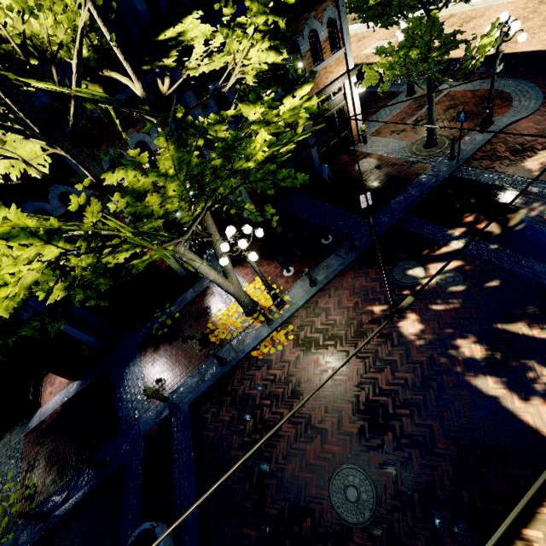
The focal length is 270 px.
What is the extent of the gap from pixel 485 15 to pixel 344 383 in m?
26.9

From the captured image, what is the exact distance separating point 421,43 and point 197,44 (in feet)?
23.5

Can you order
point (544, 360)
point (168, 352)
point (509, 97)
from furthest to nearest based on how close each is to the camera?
point (509, 97), point (168, 352), point (544, 360)

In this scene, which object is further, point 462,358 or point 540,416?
point 462,358

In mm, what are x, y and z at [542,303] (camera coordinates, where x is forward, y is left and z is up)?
(6684, -6590, -741)

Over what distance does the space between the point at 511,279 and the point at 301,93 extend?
717 cm

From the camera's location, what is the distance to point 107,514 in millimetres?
7441

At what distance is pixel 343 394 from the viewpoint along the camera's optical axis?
7.09 metres

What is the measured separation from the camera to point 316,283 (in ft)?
31.2

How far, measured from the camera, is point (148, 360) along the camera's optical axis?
33.9ft

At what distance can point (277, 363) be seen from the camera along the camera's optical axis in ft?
27.4

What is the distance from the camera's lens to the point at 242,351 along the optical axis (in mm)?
8906

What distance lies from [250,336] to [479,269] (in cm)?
718

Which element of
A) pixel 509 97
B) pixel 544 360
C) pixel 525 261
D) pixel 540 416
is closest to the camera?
pixel 540 416

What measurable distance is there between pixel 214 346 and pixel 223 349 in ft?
1.34

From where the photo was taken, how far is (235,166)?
4918 millimetres

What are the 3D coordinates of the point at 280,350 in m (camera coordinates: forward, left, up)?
(8.60, -0.23, -2.43)

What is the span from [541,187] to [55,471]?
59.2ft

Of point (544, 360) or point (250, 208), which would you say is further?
point (544, 360)

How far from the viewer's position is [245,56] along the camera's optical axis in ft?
19.8

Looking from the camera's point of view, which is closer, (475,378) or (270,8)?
(270,8)

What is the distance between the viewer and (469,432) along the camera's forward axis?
5703 millimetres

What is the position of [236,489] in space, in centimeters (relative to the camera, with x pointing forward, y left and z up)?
(666, 89, -528)
